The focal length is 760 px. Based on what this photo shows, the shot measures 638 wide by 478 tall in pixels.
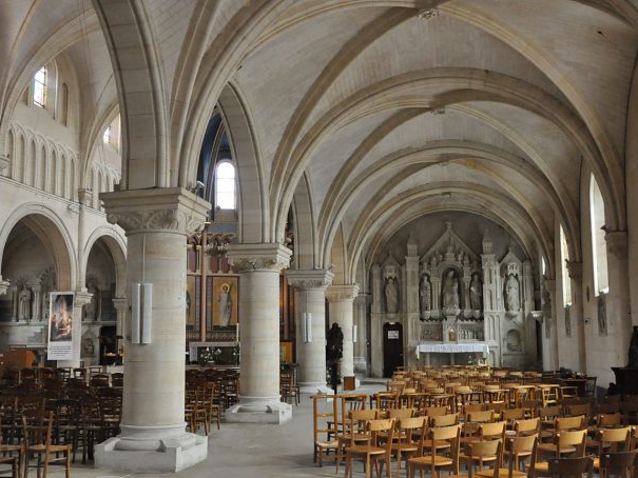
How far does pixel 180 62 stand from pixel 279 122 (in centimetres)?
601

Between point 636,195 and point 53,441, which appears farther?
point 636,195

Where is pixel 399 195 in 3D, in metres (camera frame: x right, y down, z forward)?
(3.50, -1.91, 33.06)

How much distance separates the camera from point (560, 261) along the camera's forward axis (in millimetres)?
28176

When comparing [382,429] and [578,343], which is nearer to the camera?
[382,429]

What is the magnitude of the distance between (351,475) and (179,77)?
6312 mm

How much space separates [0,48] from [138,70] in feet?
42.3

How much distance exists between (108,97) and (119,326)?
10.2 meters

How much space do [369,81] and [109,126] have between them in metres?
14.4

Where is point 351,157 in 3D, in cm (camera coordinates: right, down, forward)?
(102, -254, 2353)

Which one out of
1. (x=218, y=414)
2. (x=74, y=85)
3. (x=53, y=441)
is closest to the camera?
(x=53, y=441)

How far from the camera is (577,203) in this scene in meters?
22.7

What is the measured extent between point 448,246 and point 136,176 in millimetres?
29714

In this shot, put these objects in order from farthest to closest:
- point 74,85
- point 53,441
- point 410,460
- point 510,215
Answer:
point 510,215
point 74,85
point 53,441
point 410,460

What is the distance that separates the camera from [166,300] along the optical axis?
35.8 feet

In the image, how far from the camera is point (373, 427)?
847 cm

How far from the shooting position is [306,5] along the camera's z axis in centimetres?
1358

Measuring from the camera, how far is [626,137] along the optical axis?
16311 mm

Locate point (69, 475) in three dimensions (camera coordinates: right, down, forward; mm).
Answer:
(-3056, 2895, 9215)

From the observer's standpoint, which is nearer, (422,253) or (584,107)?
(584,107)

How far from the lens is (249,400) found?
53.1 feet

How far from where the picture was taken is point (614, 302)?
17.5 meters

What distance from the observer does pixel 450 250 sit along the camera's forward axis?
128 feet
